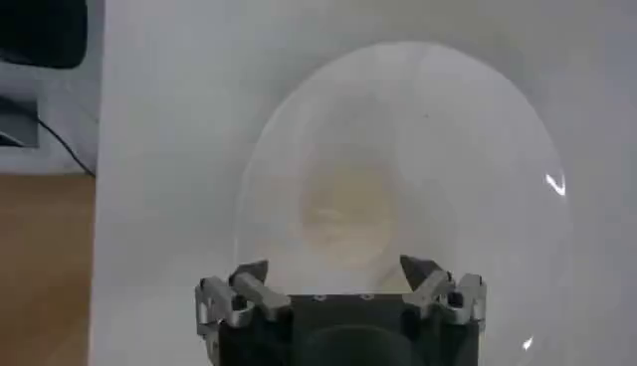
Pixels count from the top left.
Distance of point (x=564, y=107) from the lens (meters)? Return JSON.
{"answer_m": 0.340}
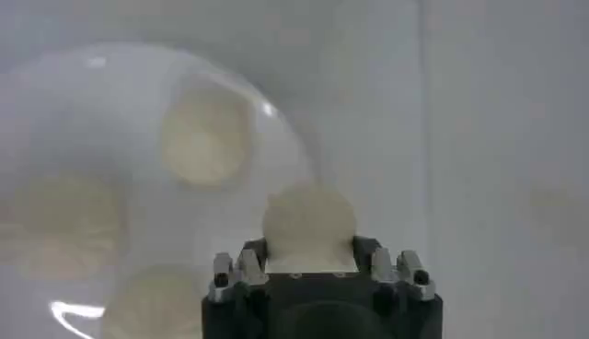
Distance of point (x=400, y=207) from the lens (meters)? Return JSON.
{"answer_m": 0.340}
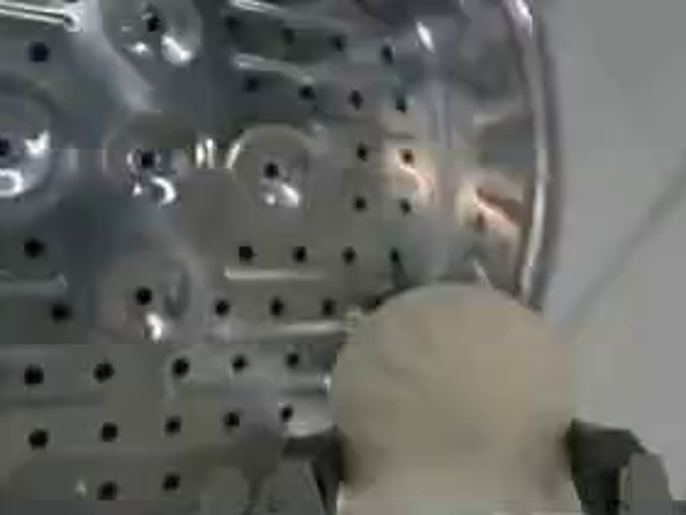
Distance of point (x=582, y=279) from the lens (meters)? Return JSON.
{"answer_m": 0.638}
